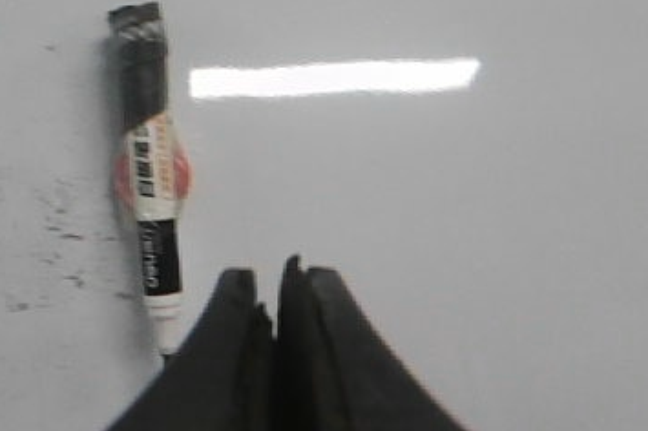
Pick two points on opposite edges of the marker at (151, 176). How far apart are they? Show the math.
Actual size: about 13.0 cm
Opposite edges: (144, 4), (159, 351)
Apparent size = sqrt((159 - 144)^2 + (351 - 4)^2) = 347 px
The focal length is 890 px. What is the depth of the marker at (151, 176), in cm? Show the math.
Depth = focal length * actual size / apparent size = 890 * 13.0 / 347 = 33.3 cm
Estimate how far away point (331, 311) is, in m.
0.11
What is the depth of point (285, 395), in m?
0.11
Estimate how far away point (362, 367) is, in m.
0.09
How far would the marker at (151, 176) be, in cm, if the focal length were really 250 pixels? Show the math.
Depth = focal length * actual size / apparent size = 250 * 13.0 / 347 = 9.4 cm
